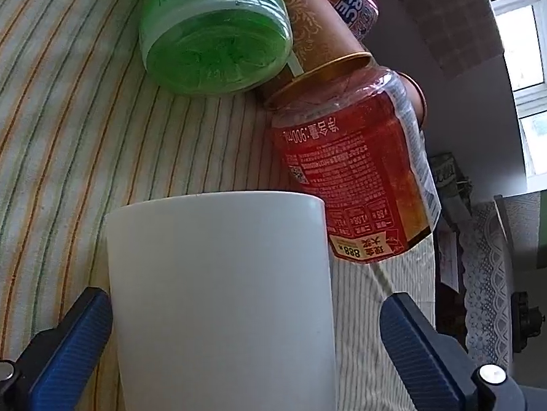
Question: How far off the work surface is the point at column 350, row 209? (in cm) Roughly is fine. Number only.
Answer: 4

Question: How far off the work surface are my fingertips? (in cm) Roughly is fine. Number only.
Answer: 3

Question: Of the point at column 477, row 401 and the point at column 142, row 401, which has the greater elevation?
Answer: point at column 477, row 401

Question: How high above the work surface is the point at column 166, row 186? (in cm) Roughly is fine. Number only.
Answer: 0

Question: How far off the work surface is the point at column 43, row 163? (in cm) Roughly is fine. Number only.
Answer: 0

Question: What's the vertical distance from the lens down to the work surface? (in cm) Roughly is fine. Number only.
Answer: 13

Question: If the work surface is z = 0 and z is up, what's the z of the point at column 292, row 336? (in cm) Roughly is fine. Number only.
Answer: 7

